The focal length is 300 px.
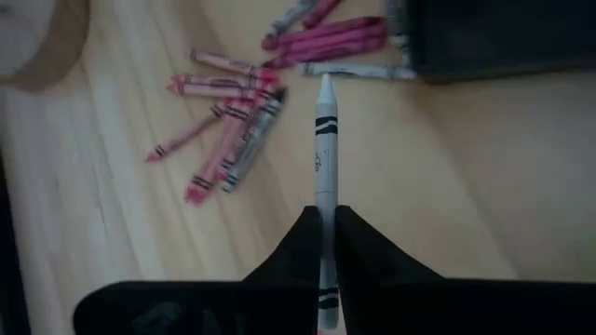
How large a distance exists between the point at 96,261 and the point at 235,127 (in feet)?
0.58

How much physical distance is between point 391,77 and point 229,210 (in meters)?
0.15

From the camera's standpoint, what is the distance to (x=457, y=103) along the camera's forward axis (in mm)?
196

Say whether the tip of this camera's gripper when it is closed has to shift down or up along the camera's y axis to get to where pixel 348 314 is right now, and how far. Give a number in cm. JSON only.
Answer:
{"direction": "down", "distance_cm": 2.0}

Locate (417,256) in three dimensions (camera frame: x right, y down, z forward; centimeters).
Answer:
(7.5, 5.5, 19.1)

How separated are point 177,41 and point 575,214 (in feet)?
1.05

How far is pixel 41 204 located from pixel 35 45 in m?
0.15

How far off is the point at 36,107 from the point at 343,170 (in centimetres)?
33.2

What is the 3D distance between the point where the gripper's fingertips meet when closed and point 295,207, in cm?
11.0

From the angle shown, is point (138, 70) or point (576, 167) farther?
point (138, 70)

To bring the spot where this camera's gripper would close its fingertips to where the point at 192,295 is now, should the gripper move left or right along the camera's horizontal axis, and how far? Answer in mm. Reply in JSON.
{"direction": "left", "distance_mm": 22}

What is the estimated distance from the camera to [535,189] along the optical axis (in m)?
0.18

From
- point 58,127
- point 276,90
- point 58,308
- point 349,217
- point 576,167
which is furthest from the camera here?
point 58,127

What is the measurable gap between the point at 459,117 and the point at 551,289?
18.2cm

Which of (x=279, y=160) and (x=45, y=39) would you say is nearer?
(x=279, y=160)

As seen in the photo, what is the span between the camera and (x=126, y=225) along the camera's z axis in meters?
0.26

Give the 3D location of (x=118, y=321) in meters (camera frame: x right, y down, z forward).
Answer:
(-0.021, 0.018, 0.035)

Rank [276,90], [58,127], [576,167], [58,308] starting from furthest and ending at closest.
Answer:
[58,127] → [58,308] → [276,90] → [576,167]

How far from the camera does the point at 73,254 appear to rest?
0.898 ft

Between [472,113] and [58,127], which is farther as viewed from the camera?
[58,127]

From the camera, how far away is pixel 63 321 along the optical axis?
10.48 inches

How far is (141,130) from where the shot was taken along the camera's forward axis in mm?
270

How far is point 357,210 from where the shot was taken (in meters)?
0.21

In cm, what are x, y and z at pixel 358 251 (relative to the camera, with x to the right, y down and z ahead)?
(1.4, 1.9, 7.2)

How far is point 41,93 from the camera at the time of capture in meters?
0.32

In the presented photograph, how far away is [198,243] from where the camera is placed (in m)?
0.24

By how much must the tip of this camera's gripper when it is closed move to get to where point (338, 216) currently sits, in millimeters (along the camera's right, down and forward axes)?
(2, -4, -14)
